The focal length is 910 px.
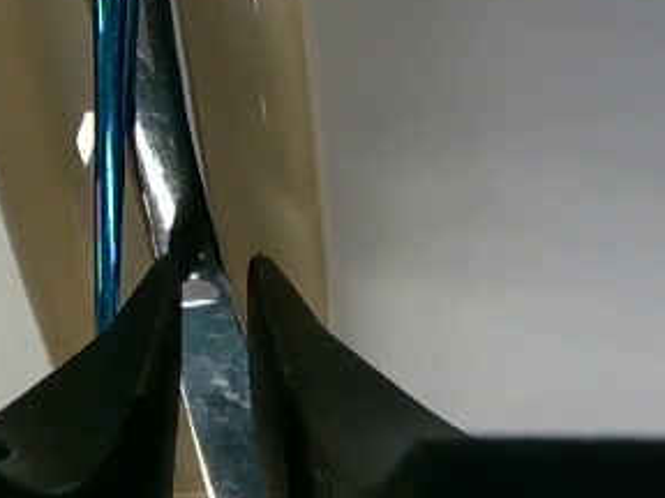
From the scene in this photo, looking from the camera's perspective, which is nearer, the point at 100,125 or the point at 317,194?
the point at 100,125

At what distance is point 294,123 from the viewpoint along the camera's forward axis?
15.2cm

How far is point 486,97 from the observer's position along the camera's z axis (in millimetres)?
157

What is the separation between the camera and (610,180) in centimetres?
17.0

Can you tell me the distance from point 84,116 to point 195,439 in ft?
0.203

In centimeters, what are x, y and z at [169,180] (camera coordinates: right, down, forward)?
(-2.6, -1.1, 14.5)

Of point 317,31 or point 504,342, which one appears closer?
point 317,31

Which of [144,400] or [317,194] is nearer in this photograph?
[144,400]

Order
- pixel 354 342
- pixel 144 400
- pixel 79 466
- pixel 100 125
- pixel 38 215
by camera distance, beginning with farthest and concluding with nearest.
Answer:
pixel 354 342 → pixel 38 215 → pixel 100 125 → pixel 144 400 → pixel 79 466

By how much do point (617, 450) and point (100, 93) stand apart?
0.113 meters

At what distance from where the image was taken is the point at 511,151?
16.4cm

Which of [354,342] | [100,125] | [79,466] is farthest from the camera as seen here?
[354,342]

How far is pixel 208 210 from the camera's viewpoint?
150 mm

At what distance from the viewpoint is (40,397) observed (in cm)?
8.8

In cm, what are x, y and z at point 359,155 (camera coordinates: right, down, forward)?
(0.4, -1.7, 16.0)

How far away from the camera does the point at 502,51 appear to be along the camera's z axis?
0.498ft

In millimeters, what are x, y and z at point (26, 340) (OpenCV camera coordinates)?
(-61, 18, 178)

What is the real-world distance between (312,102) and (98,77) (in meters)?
0.037

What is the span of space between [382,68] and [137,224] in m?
0.049

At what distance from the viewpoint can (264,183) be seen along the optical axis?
0.511 feet

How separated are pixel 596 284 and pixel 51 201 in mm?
105

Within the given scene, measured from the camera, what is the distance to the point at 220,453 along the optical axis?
16.8cm

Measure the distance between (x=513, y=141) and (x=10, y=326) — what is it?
0.102 metres
